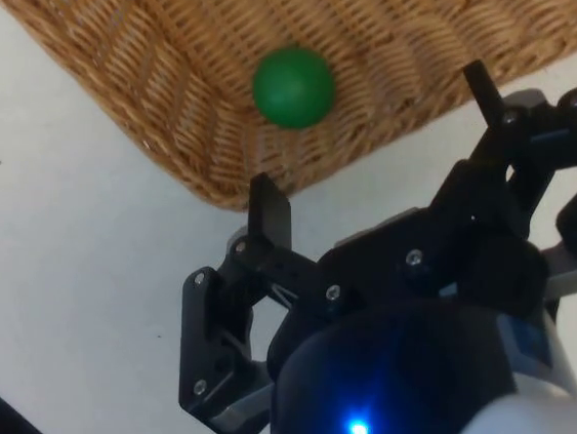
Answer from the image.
(1) If I'm looking through this camera, how far away is the surface at column 60, row 40? Report lengths in centimeters.
Solution: 28.8 cm
(2) Quick one: depth of the basket located at column 169, row 74? Report lengths in centimeters.
Solution: 33.5 cm
(3) farther from camera: the surface at column 216, row 241 than the surface at column 227, row 64?
Solution: yes
(4) camera to the surface at column 62, row 154 distance pls
Report lengths in centimeters.
Solution: 40.6 cm
(5) please estimate depth for the surface at column 31, row 42
Report lengths in centimeters.
Solution: 36.0 cm
(6) What depth does the camera see the surface at column 5, row 102 at? Report lengths in centimeters.
Solution: 38.5 cm
(7) Can you tell how far the surface at column 34, row 159 is from the camera? Report lengths in centimeters.
Solution: 41.0 cm
